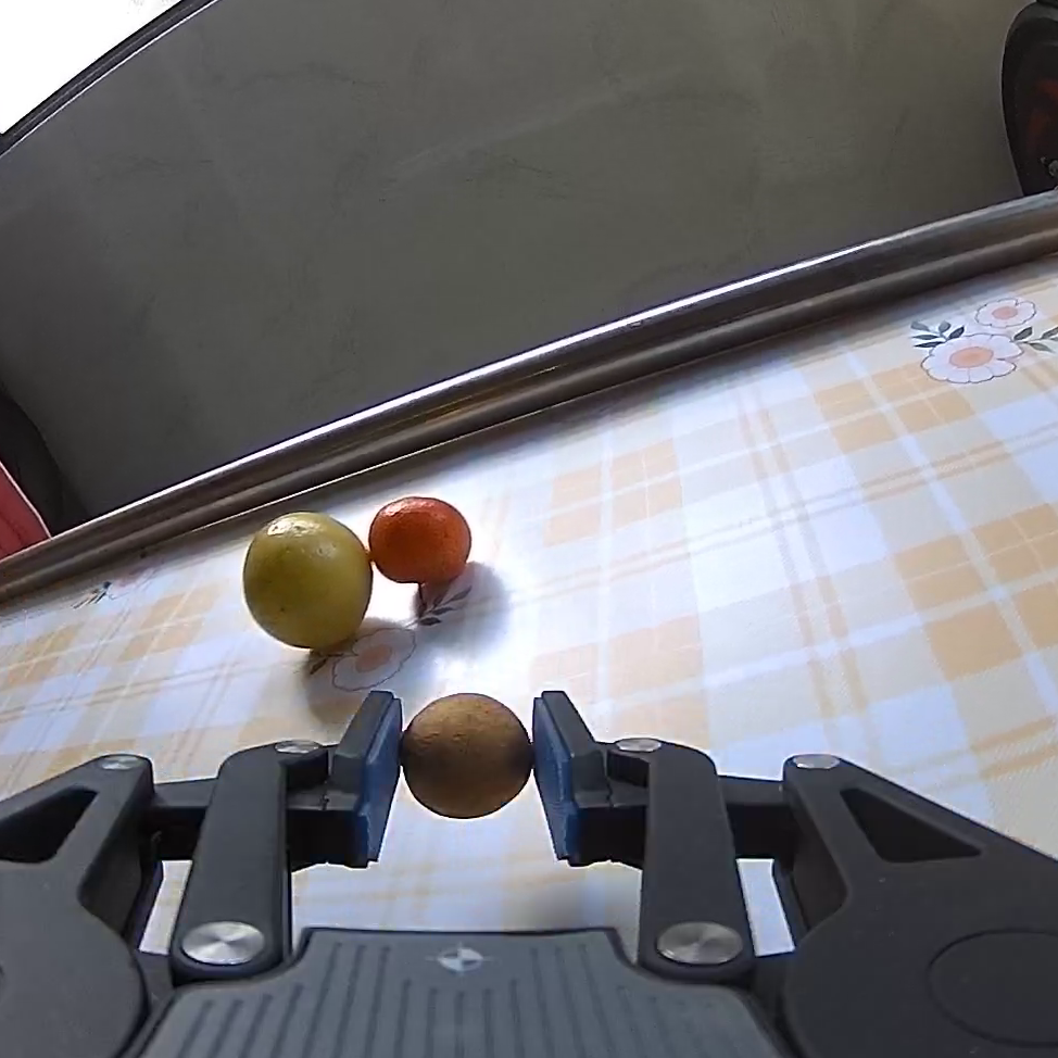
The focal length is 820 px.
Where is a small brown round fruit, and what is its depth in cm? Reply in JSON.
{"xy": [463, 746], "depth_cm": 13.2}
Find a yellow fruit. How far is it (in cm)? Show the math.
Location: (305, 565)
Opposite edges: (307, 513), (307, 647)
Size in the image = 647 - 513 = 134 px
True size ≈ 4.5 cm
Distance from the camera = focal length * true size / size in the image = 820 * 4.5 / 134 = 27.5 cm
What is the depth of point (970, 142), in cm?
104.5
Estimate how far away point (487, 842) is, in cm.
18.1
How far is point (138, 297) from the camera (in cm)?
146.4
